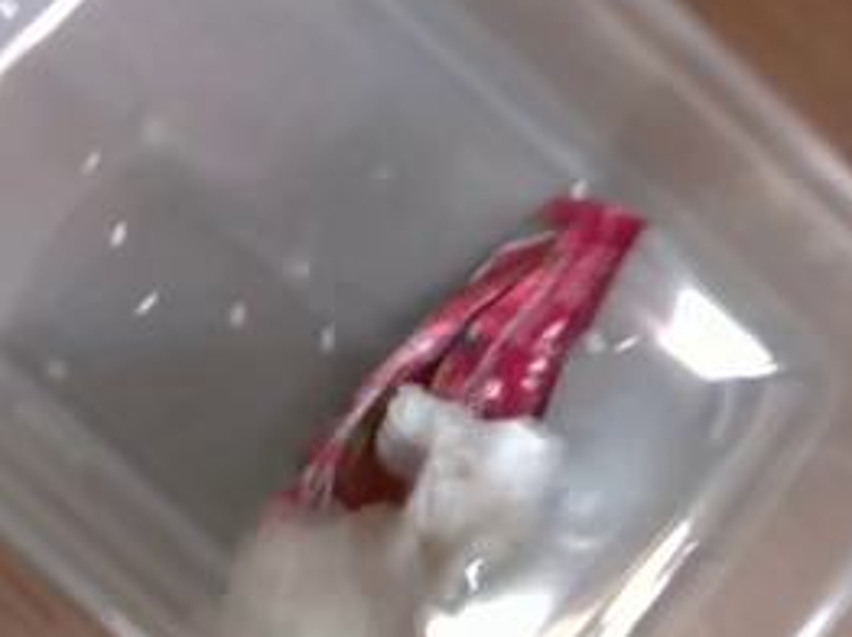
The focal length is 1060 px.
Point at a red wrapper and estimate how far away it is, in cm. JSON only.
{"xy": [486, 352], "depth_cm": 30.2}
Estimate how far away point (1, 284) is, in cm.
31.9
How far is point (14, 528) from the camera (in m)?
0.316
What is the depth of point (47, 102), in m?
0.326
